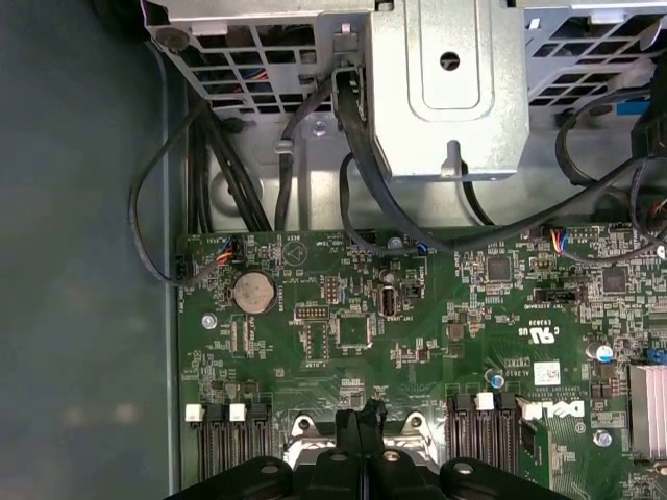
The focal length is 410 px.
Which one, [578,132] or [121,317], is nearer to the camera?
[121,317]

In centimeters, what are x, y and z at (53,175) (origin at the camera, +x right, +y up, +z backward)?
(-8.5, 2.4, -12.4)

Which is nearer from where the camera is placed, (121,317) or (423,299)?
(121,317)

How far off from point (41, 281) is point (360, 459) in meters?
0.103

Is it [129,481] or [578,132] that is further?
[578,132]

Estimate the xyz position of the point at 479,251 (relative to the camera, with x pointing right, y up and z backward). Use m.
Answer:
(0.075, 0.002, -0.208)

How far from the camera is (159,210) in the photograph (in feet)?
0.646

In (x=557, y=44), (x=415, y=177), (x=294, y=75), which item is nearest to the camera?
(x=415, y=177)

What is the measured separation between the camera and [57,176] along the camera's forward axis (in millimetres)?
126

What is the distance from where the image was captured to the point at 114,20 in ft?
0.504

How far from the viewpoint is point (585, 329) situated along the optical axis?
0.206 metres

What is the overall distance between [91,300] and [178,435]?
98 mm

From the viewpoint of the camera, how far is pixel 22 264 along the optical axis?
0.110m

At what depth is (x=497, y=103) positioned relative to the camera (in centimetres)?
12.7

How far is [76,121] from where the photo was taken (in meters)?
0.136

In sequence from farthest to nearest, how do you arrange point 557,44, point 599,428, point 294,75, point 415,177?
1. point 599,428
2. point 294,75
3. point 557,44
4. point 415,177

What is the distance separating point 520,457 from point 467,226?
0.117 meters

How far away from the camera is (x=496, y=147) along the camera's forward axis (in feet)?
0.417

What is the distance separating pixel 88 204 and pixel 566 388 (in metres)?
0.228

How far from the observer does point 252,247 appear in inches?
8.23

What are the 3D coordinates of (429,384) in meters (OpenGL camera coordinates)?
(0.049, -0.065, -0.207)

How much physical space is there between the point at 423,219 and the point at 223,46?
0.127 metres

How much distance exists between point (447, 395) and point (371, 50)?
16.2 cm
